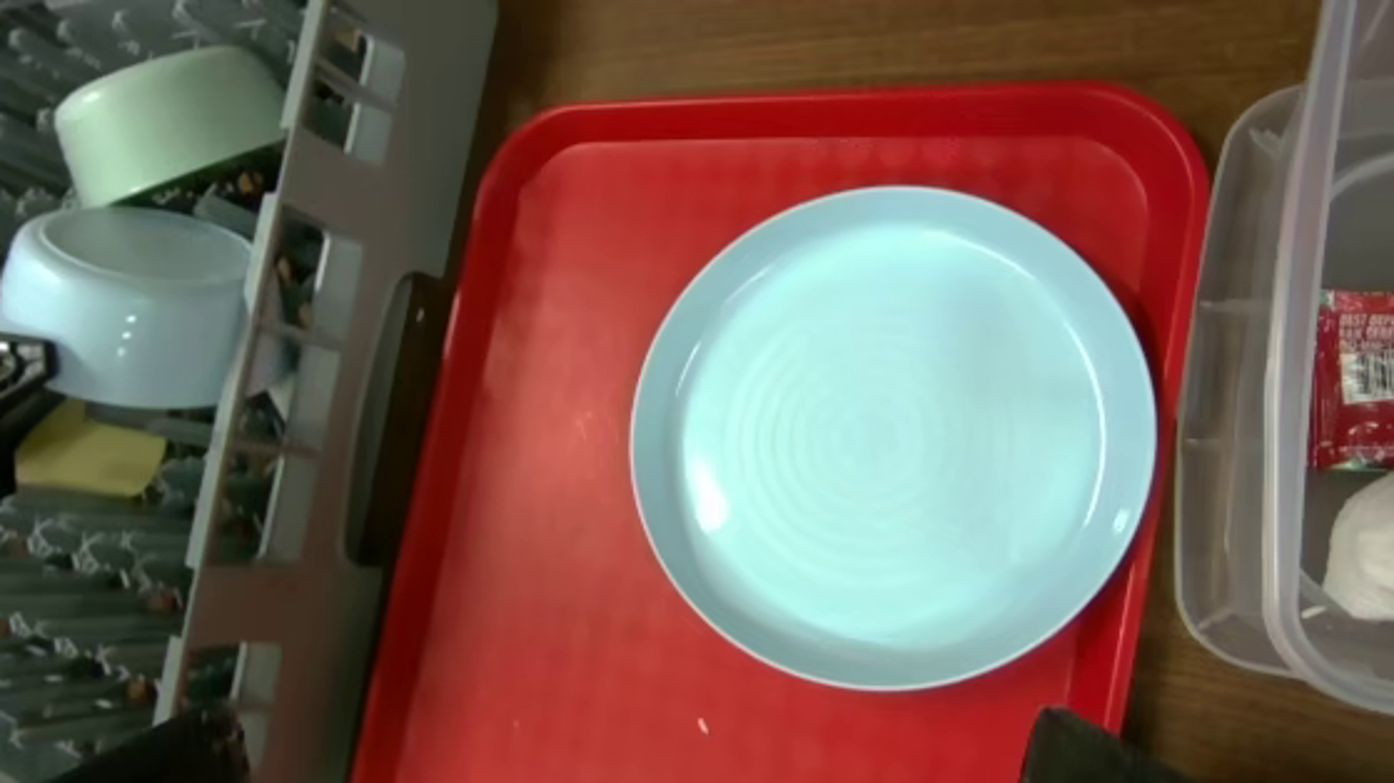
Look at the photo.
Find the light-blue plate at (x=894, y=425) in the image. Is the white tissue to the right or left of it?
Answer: Right.
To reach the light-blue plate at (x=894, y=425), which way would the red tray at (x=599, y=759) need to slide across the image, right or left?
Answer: Right.
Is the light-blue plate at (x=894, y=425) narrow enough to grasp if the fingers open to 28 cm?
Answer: Yes.
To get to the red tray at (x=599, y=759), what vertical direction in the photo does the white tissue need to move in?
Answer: Down.
